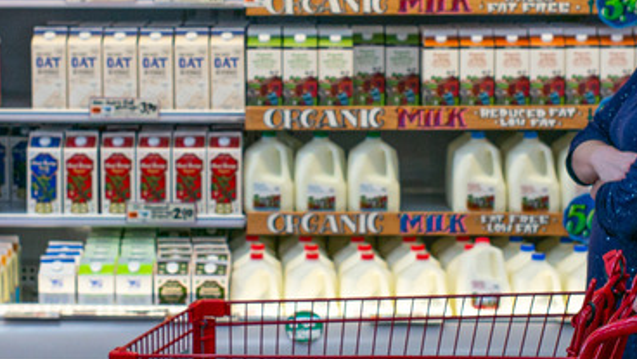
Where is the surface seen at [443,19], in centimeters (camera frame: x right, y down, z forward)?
(45, -57, 430)

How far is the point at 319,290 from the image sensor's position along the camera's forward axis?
3882mm

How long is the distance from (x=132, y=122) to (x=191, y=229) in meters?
0.43

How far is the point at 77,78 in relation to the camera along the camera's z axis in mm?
3969

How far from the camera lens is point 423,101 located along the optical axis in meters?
3.91

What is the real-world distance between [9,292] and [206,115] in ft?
2.94

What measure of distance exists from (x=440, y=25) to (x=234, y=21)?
28.9 inches

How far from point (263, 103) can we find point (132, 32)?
503 mm

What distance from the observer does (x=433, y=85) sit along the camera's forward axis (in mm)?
3885

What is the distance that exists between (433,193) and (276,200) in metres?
0.70

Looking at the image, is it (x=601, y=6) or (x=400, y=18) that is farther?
(x=400, y=18)

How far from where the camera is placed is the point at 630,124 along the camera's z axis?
223 cm

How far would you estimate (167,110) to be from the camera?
3.97m

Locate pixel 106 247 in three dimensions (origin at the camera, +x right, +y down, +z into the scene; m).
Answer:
(-0.71, 0.23, 4.06)

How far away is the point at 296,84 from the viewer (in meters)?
3.91

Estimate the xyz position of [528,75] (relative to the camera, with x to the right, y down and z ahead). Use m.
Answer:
(0.69, -0.34, 3.88)

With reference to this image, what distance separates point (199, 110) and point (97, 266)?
0.60 meters

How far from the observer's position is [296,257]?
403cm

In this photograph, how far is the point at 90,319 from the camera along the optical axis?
3744 millimetres
